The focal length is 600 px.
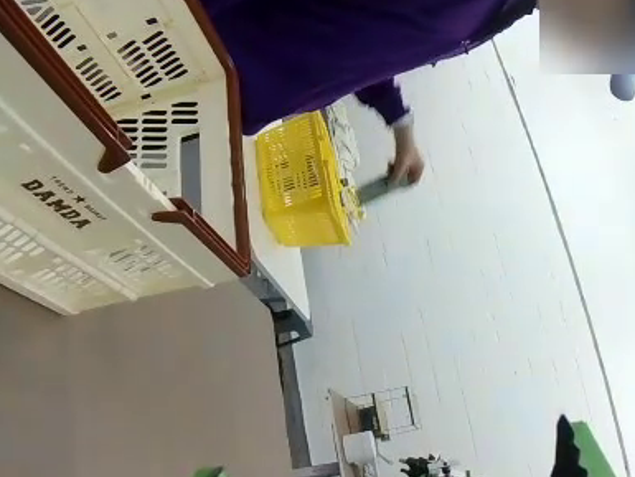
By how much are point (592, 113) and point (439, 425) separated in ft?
8.896

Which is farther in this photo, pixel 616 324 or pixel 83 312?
pixel 616 324

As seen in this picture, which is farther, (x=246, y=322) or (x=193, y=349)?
(x=246, y=322)

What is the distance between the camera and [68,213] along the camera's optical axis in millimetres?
403

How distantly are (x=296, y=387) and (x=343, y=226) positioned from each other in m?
3.106

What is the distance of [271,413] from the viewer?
120.4cm

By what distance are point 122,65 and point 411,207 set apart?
4099 mm

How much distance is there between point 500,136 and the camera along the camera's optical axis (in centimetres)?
454.0

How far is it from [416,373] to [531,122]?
216.8 centimetres

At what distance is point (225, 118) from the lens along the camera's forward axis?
0.617 metres

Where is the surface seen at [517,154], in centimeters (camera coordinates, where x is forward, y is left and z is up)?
(444.8, -153.9, 67.3)

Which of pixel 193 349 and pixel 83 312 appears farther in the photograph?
pixel 193 349

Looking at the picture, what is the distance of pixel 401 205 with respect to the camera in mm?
4627

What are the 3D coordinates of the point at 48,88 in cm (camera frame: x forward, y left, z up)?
(28.7, 14.1, 8.0)

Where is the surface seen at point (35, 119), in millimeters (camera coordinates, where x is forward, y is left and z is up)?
(304, 157, 68)

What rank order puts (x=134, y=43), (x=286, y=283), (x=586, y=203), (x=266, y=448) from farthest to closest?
(x=586, y=203), (x=286, y=283), (x=266, y=448), (x=134, y=43)

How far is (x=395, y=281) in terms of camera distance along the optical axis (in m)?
4.462

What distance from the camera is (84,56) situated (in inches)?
23.04

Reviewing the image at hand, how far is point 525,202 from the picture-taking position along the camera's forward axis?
14.125 feet

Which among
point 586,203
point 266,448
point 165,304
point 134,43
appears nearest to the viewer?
point 134,43

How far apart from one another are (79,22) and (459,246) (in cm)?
405.2

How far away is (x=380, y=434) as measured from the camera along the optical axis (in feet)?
9.606

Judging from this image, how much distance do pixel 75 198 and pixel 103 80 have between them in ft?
0.944
